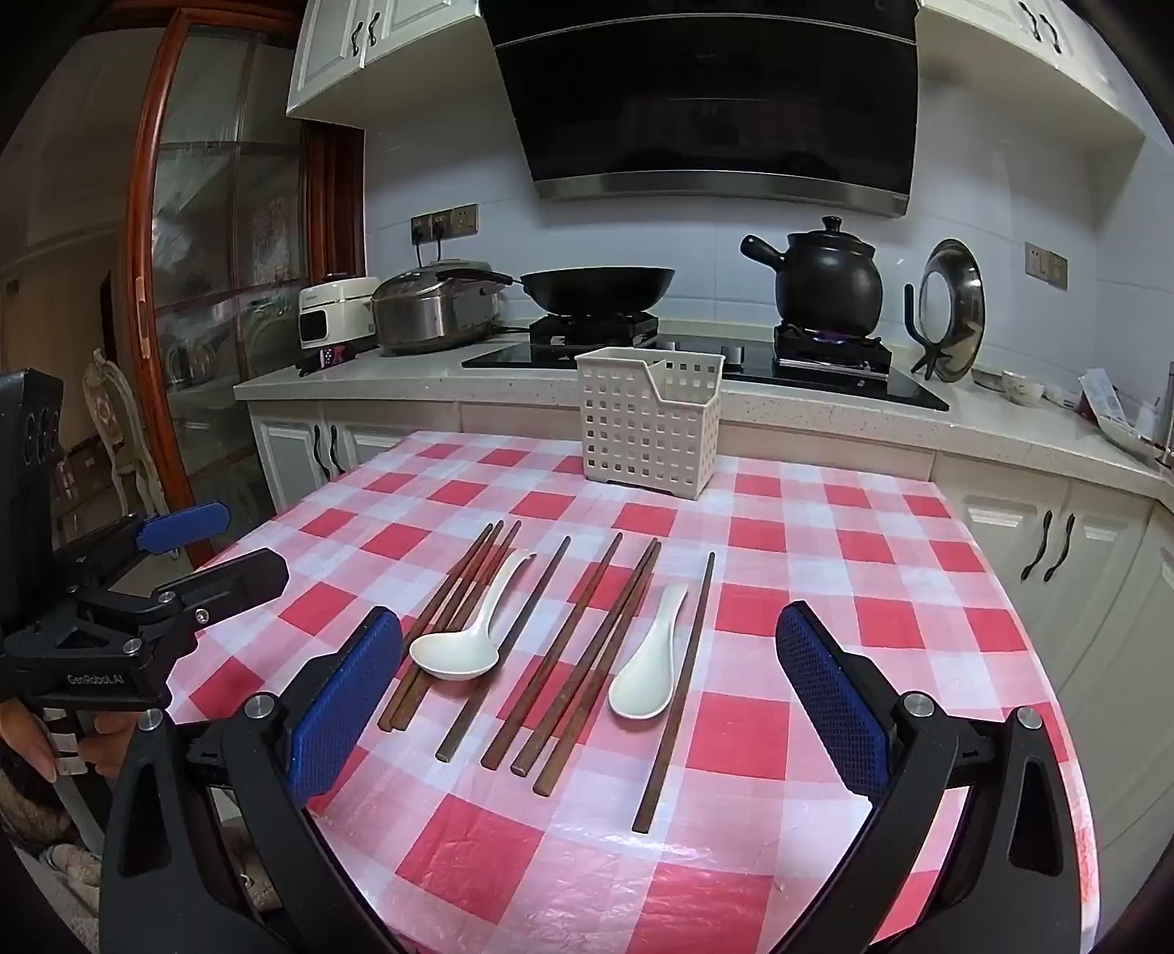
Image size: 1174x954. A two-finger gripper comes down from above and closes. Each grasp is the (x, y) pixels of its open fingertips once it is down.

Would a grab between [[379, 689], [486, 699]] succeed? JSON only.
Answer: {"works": false, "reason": "slips"}

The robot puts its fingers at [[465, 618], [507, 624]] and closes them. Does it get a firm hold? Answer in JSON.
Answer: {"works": true}

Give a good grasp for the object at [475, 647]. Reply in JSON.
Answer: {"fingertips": [[465, 619], [508, 622]]}

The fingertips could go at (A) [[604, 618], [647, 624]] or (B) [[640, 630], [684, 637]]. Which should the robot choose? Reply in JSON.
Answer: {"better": "B", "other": "misses"}

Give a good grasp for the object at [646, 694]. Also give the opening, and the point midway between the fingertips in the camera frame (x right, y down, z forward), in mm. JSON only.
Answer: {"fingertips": [[622, 646], [690, 657]], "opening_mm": 46, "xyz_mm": [44, 109, 282]}

